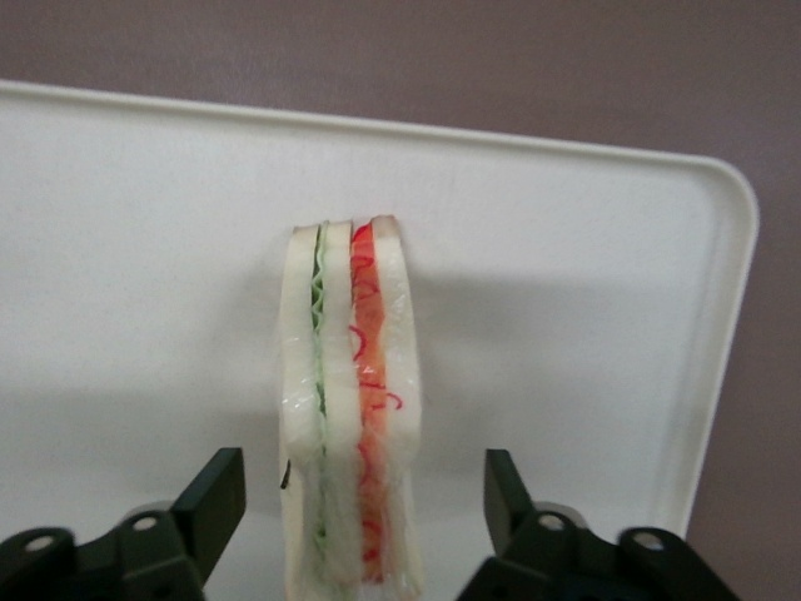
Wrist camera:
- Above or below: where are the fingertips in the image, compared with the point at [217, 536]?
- Above
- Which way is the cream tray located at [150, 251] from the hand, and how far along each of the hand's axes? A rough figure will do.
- Left: 98 mm, up: 68 mm, forward: 60 mm
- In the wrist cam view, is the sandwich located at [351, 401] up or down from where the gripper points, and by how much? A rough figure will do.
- Up: 23 mm
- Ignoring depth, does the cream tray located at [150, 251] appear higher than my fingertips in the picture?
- Yes
